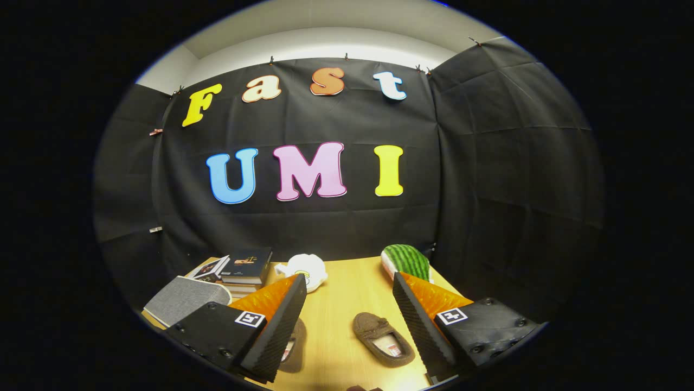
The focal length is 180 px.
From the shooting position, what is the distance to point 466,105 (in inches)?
28.44

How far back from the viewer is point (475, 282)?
0.700 m

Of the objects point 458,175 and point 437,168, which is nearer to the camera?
point 458,175

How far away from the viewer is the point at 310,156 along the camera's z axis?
87.3cm

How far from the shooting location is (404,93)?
929mm

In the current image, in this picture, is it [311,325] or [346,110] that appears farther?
[346,110]

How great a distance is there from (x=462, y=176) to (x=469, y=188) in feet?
0.311

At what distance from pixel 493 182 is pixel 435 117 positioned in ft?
2.196

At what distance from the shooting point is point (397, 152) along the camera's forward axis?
968 millimetres

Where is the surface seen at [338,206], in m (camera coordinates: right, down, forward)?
(-0.070, 0.025, 0.938)

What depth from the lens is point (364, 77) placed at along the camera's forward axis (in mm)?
861

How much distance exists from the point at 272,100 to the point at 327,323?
119.1 centimetres

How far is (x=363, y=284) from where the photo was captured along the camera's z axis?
60.5 centimetres

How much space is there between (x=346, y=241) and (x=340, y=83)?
107.9cm

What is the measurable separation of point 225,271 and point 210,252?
1.834 feet

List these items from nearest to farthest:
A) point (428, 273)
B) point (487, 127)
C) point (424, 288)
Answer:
point (424, 288)
point (428, 273)
point (487, 127)

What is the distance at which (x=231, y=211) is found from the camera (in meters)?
0.824

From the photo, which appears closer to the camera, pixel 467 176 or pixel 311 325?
pixel 311 325

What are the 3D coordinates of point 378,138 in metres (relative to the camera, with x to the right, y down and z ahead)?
(0.148, -0.411, 0.935)

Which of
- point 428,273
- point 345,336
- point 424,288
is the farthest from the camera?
point 428,273

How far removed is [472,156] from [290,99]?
106.9cm

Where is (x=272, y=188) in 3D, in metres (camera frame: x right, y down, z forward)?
(-0.411, -0.082, 0.857)

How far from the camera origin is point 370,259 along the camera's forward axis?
828 millimetres
